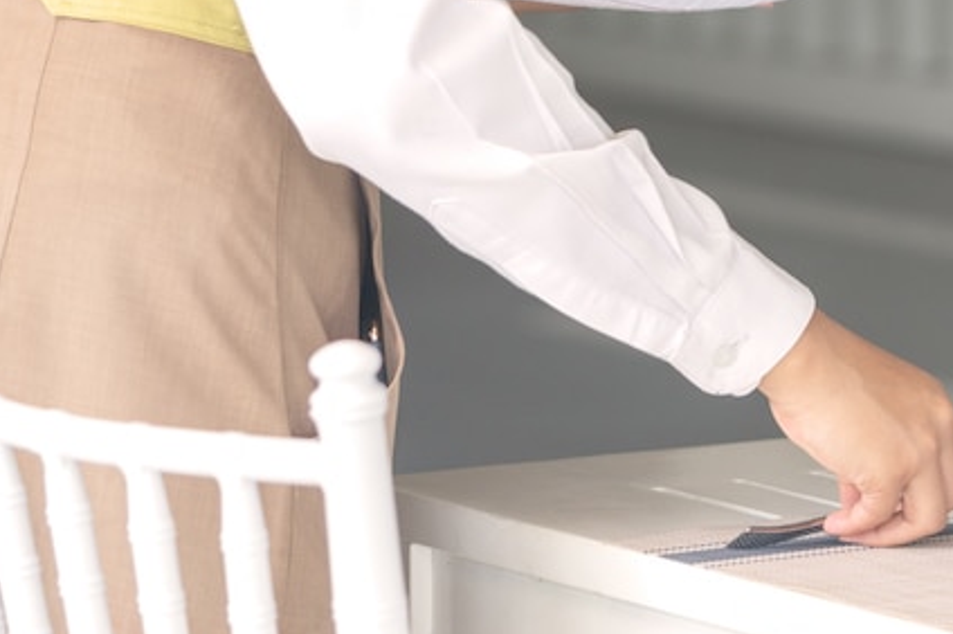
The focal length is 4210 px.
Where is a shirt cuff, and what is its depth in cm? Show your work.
Location: (745, 327)
Edge pixels: (700, 387), (783, 270)
Apparent size = √((783 - 700)² + (387 - 270)²) = 143 px
Actual size ≈ 7.3 cm
Depth = focal length · actual size / apparent size = 4210 · 7.3 / 143 = 214.9 cm
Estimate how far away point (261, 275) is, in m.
2.19
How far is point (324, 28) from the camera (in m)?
2.03
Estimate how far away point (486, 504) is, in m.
2.33
